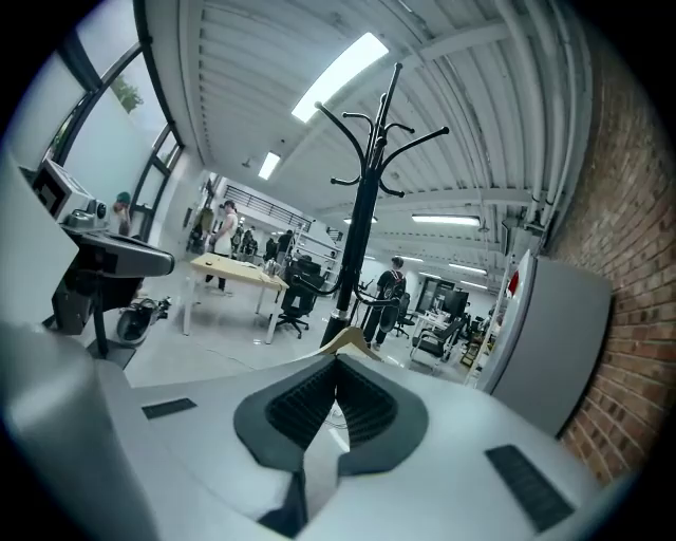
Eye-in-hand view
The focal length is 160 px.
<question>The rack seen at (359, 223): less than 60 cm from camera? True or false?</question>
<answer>true</answer>
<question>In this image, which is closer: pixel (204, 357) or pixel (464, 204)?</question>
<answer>pixel (204, 357)</answer>
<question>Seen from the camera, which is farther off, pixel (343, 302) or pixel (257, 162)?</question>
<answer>pixel (257, 162)</answer>
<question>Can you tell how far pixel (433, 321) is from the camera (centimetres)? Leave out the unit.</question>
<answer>287</answer>
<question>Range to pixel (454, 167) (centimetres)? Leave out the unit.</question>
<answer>166</answer>
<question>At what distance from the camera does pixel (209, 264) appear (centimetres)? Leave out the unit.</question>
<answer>126</answer>
